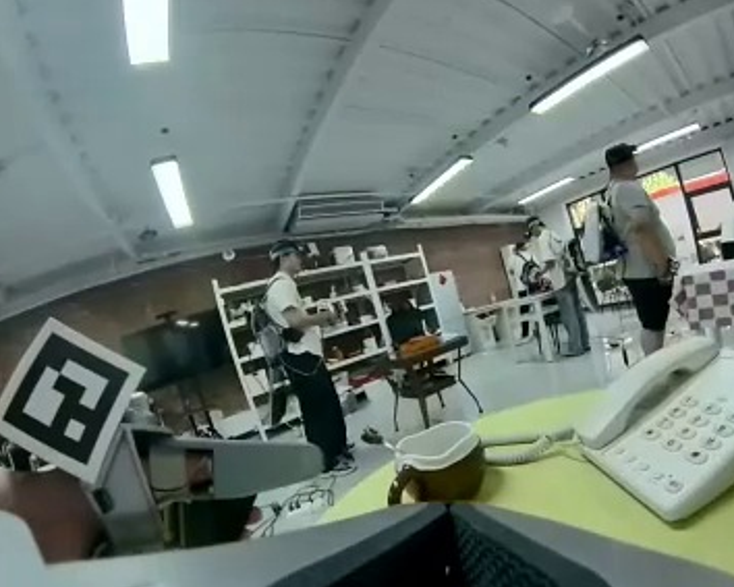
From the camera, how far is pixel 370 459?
6.747ft

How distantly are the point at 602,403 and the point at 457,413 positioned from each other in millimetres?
2345

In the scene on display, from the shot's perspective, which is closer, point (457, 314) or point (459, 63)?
point (459, 63)

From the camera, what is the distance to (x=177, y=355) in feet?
12.41

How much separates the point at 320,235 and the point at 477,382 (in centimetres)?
310.4

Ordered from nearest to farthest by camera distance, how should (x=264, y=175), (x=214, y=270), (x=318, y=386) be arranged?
(x=318, y=386)
(x=264, y=175)
(x=214, y=270)

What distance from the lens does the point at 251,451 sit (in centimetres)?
17.2

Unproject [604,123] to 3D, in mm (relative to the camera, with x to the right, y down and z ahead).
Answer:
(2855, -2361, 3144)

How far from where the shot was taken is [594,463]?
0.23 metres

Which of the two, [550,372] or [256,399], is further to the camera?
[256,399]

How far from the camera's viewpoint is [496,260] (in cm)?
517.9

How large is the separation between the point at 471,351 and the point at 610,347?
2.42 m

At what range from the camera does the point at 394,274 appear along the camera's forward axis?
4.97 meters

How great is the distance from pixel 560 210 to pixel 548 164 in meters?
0.95

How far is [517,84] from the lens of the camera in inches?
101.17

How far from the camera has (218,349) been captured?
12.957 feet

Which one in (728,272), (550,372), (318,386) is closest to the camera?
(728,272)

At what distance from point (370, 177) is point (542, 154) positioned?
8.155ft

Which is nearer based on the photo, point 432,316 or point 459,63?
point 459,63

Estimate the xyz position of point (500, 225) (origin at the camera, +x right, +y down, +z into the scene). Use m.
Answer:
(2.331, -1.296, 5.298)

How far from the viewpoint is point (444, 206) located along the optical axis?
5.23 m

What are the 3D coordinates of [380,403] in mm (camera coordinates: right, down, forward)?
(125, 1273, 3529)

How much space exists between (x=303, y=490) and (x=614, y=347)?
10.283ft
